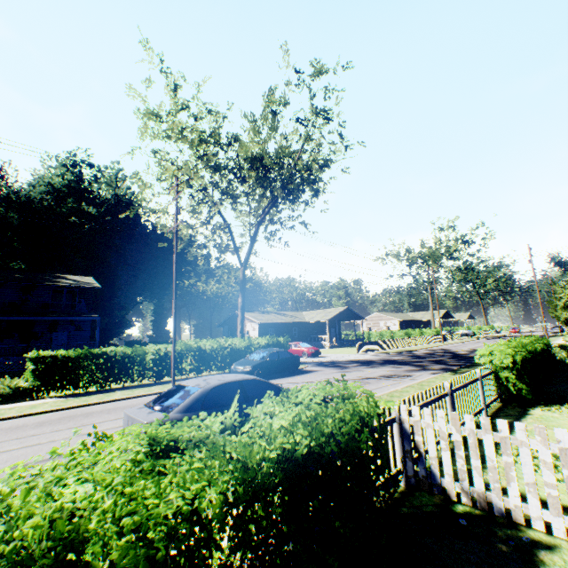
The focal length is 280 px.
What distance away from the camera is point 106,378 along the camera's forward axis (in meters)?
15.6

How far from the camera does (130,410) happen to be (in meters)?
6.02

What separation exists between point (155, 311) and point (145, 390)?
64402 mm

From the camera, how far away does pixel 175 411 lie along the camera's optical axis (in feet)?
18.1

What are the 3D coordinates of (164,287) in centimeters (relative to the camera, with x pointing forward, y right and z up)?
(5978, -2513, -65)

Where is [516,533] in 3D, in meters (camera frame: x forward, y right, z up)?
(3.54, 2.90, -3.11)

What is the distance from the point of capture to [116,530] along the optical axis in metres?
1.52

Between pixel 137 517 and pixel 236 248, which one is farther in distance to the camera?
pixel 236 248

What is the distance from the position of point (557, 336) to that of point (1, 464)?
63201mm

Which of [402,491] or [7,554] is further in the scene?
[402,491]

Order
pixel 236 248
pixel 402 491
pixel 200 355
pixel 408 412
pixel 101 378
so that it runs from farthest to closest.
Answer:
pixel 236 248 > pixel 200 355 > pixel 101 378 > pixel 408 412 > pixel 402 491

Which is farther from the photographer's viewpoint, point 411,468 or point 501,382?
point 501,382

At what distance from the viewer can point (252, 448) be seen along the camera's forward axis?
2.18 meters

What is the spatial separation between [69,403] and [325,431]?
1384cm

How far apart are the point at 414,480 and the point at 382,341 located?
32.8 meters

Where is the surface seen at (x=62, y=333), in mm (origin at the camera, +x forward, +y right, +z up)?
(29734, -23184, -5157)

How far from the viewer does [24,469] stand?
74.0 inches

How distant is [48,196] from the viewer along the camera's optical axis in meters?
48.6

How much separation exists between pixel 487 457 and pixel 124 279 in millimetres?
64300

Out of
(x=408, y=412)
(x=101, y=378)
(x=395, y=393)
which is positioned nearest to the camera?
(x=408, y=412)

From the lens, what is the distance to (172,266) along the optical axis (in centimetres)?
5500

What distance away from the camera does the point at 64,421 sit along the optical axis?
32.0 ft

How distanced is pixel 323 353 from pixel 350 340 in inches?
601
